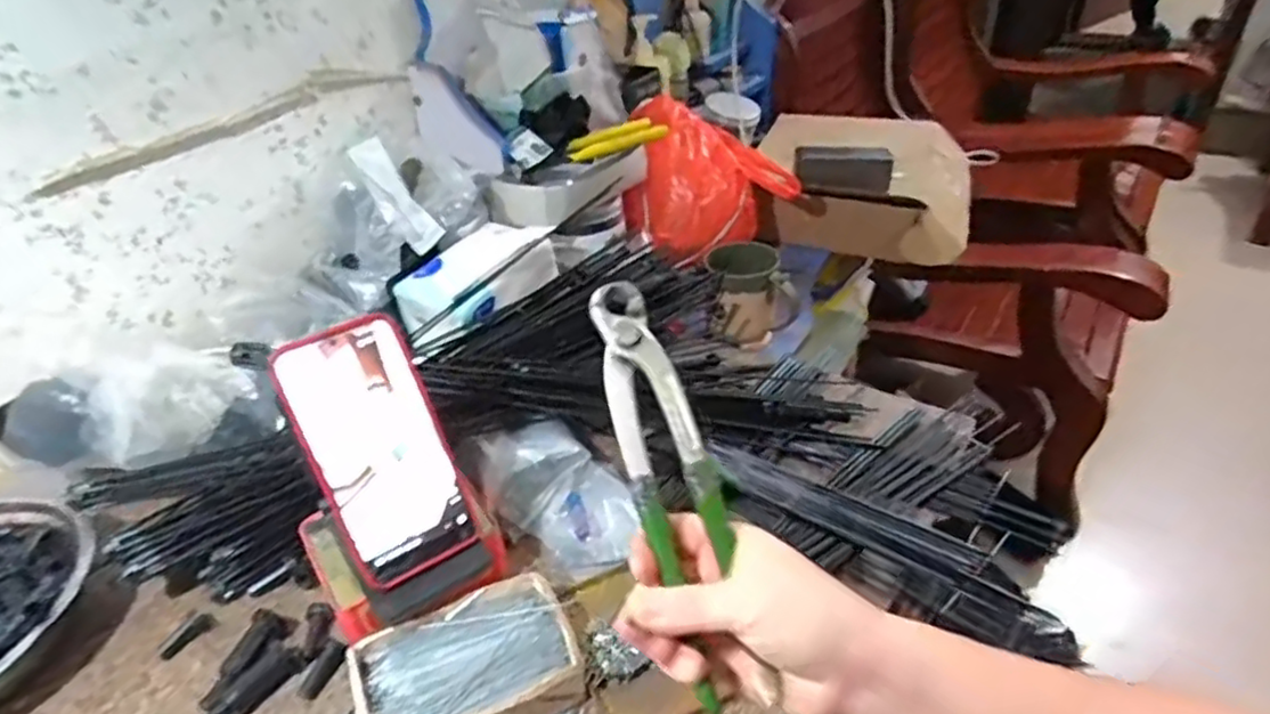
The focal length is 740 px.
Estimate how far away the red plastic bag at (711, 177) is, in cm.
95.1
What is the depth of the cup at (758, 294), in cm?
85.2
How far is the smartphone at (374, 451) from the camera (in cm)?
47.3
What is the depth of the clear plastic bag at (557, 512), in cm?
57.8
